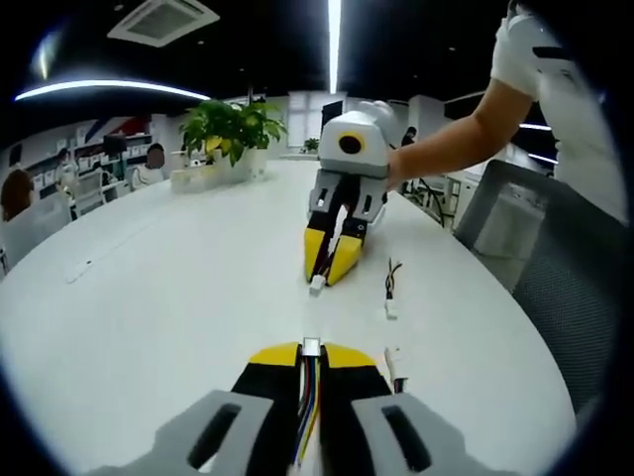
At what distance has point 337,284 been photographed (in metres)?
0.19

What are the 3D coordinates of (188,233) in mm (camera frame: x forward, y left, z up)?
(282, 194, 20)

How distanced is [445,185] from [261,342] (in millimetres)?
3421

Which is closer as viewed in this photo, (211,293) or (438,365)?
(438,365)

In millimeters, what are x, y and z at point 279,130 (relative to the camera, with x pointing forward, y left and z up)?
(691, 129, 435)

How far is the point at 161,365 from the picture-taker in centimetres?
9.3

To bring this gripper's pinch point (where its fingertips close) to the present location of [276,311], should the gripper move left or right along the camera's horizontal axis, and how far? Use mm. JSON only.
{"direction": "left", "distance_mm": 26}

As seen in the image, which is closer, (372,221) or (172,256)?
(372,221)

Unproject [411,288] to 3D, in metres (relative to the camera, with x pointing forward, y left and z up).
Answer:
(0.185, -0.094, -0.040)

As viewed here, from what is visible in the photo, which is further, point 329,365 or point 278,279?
point 278,279

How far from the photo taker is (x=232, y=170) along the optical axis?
2.042 feet

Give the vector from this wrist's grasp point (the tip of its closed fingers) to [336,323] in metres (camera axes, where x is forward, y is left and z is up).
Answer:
(0.021, -0.018, -0.006)

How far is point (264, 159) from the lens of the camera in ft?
2.19

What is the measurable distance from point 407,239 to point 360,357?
0.24 meters

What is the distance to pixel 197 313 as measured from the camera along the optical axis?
0.465 feet

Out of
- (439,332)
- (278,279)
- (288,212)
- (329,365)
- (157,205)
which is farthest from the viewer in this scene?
(157,205)

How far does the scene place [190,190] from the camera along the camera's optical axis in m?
0.56

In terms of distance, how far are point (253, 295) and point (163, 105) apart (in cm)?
665.4

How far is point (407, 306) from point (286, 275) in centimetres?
11.5

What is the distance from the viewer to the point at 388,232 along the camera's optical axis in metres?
0.31

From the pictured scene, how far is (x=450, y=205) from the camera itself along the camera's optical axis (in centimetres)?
286.5

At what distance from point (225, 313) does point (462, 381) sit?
0.585 ft

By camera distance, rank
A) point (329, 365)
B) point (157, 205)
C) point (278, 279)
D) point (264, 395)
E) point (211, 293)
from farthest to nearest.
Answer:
point (157, 205)
point (278, 279)
point (211, 293)
point (329, 365)
point (264, 395)

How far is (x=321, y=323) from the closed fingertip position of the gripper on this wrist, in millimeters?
22

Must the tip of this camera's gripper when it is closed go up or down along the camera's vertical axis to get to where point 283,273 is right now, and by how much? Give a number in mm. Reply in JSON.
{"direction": "up", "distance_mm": 25}

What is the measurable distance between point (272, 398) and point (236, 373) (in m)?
0.06

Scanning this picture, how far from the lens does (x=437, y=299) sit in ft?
0.55
